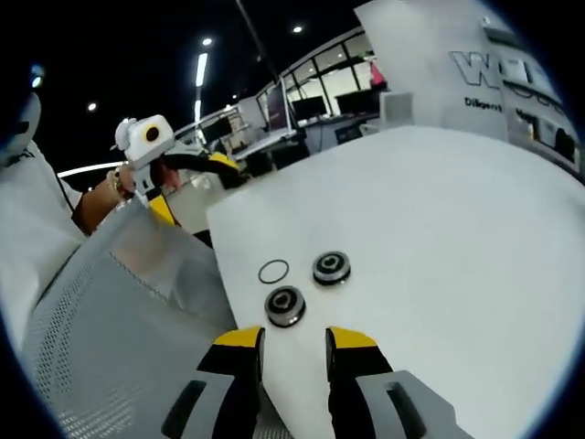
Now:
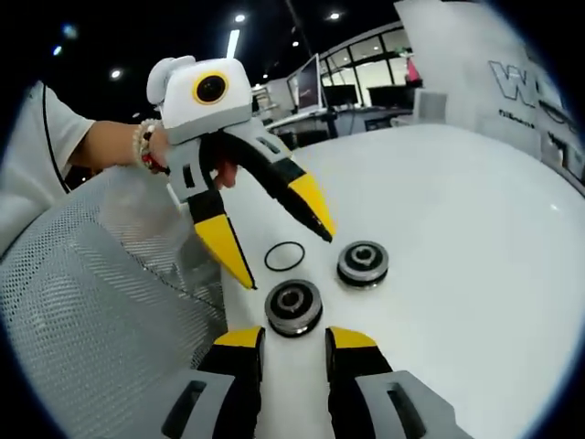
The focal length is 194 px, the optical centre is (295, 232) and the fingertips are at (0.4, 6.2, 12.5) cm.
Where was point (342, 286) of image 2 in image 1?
[318, 286]
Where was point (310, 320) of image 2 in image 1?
[298, 312]
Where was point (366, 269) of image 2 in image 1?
[333, 271]
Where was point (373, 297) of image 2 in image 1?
[342, 291]
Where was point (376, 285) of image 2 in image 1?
[343, 282]
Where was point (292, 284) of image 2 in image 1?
[281, 290]
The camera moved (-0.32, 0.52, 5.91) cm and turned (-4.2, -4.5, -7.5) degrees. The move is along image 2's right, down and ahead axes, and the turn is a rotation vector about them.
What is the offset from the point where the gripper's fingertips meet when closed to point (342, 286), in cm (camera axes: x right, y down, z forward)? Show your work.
Same point in image 1: (318, 286)
Lens distortion: too large to triangulate
Depth ≈ 15.2 cm
Right of the camera ≈ 3.9 cm
Down from the camera ≈ 4.5 cm
Offset = (right, down, depth) − fingertips = (3.9, 4.5, 15.2) − (0.4, 6.2, 12.5) = (3.5, -1.7, 2.7) cm
Between the fingers? no
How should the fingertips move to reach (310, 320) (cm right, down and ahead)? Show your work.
Same point in image 1: (298, 312)
Lens distortion: small
Without the rotation = (298, 312) rotated by (4.2, 4.5, 7.5) degrees = (304, 297)
Shift in y = 297 − 320 = -23 px
Pixels from centre = 297 − 232 = 65 px
Depth = (focal length × move down − pixels from centre × move ahead) ÷ shift = (194 × 0.52 − 65 × 5.91) ÷ (-23) = (100.88 − 384.15) ÷ (-23) = -283.27 ÷ (-23) = 12.3 cm
Right of the camera ≈ 1.1 cm
Down from the camera ≈ 6.1 cm
Offset = (right, down, depth) − fingertips = (1.1, 6.1, 12.3) − (0.4, 6.2, 12.5) = (0.7, -0.1, -0.2) cm
Between the fingers? yes
